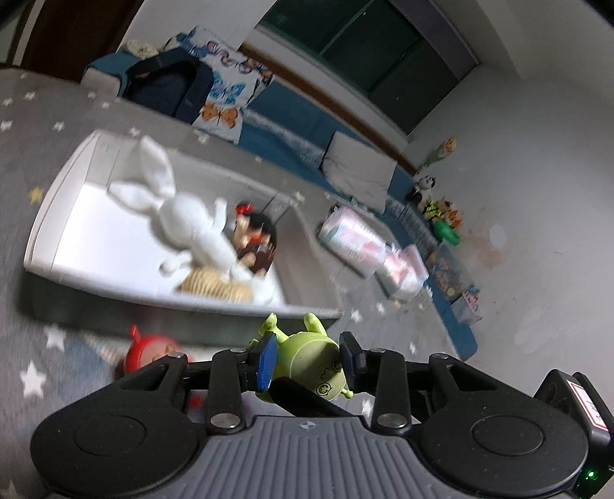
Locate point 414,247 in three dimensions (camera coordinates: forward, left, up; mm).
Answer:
(608, -235, 51)

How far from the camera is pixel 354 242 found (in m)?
0.503

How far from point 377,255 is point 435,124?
9.357 feet

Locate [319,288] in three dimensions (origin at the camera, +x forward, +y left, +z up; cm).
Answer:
(31.7, -1.2, -2.0)

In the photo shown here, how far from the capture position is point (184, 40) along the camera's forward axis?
3.538 feet

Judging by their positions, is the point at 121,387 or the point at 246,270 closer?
the point at 121,387

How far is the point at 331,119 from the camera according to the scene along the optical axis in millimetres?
1840

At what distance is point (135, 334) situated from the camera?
0.167m

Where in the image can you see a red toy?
(150, 355)

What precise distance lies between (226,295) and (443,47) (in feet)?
10.808

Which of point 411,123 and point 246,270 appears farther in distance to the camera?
point 411,123

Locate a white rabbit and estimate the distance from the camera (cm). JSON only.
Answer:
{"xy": [184, 219], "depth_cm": 26.3}

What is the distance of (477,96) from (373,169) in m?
1.664

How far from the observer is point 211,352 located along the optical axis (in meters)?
0.245

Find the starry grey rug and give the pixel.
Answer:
[50,115]

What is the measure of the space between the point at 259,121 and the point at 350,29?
1422 millimetres

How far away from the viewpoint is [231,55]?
1243mm

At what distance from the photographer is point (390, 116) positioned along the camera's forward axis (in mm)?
2670

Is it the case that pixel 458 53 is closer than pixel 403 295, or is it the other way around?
pixel 403 295

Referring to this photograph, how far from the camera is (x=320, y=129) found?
1866 millimetres
